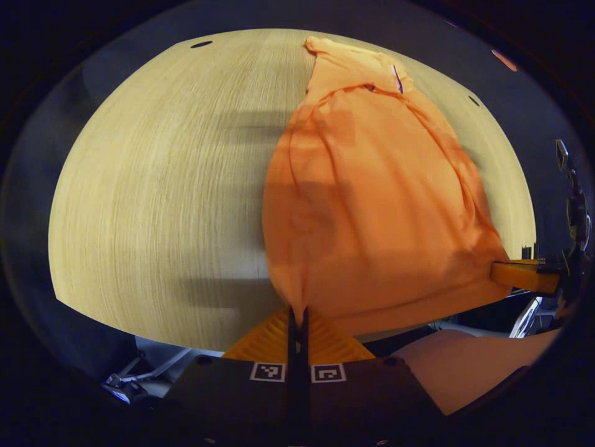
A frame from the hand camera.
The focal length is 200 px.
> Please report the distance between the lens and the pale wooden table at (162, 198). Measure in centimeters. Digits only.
16.9
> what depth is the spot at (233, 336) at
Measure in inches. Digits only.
6.1
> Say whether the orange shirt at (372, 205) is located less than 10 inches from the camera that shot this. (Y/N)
Y
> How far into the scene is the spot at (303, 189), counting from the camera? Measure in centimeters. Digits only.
18.4
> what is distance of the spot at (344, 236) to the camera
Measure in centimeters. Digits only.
17.9
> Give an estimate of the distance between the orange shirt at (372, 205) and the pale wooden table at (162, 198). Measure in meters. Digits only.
0.216
